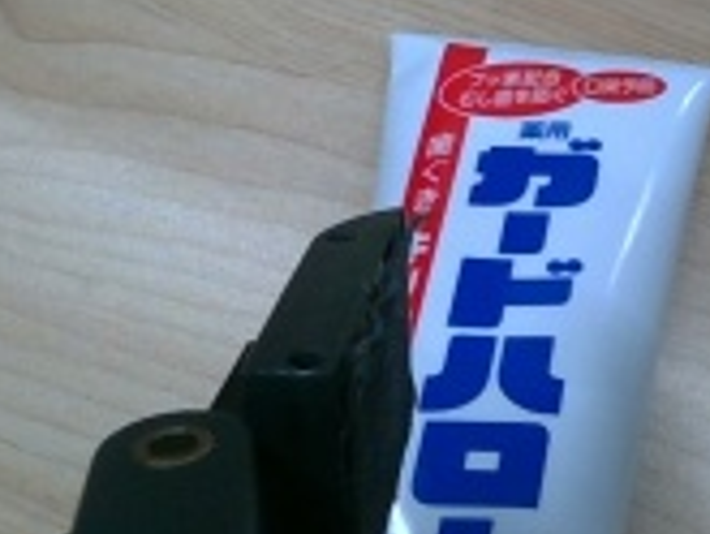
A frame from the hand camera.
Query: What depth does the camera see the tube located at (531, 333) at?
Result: approximately 13.4 cm
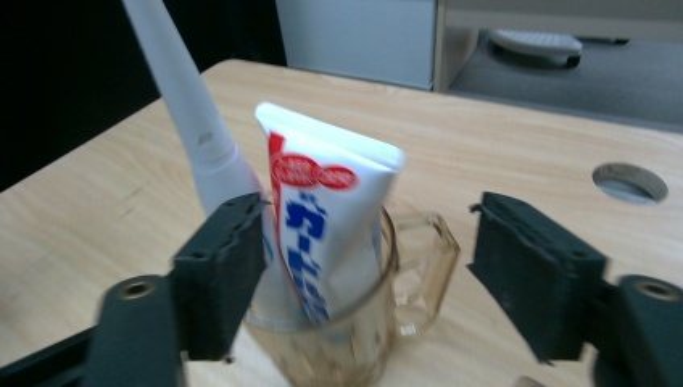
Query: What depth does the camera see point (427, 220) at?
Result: approximately 27.9 cm
